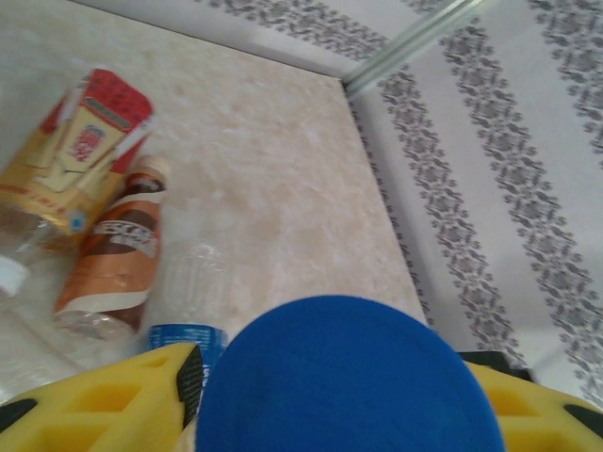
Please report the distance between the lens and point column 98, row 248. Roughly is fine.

~26 centimetres

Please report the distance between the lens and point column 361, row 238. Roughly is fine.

~59 centimetres

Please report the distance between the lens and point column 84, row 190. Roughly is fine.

~26 centimetres

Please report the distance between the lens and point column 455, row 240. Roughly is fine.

~68 centimetres

